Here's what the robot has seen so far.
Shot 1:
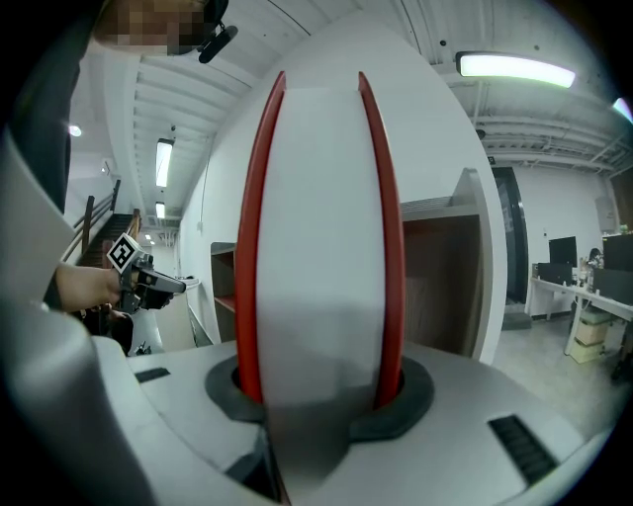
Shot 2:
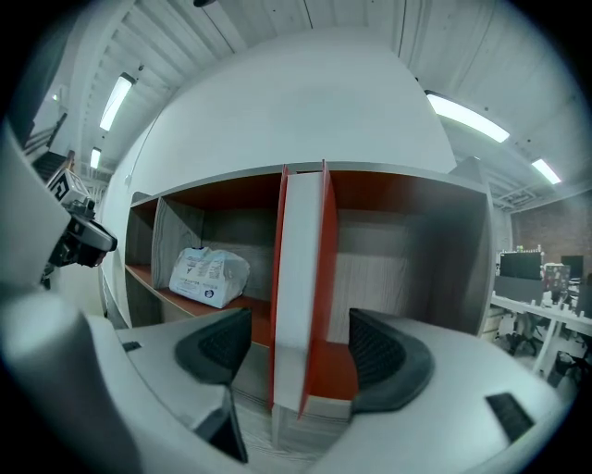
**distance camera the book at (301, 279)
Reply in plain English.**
Looks like 4.1 inches.

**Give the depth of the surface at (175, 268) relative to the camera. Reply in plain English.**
I'd estimate 9.4 inches.

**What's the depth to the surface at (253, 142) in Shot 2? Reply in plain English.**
It's about 12.7 inches away.

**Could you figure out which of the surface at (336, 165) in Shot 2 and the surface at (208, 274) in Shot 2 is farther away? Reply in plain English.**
The more distant is the surface at (208, 274) in Shot 2.

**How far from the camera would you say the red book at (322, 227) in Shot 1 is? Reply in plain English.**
That's 2.2 inches.

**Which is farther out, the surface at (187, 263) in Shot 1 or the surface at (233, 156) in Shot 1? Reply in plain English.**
The more distant is the surface at (187, 263) in Shot 1.

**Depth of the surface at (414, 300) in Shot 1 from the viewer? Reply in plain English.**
10.3 inches, roughly.

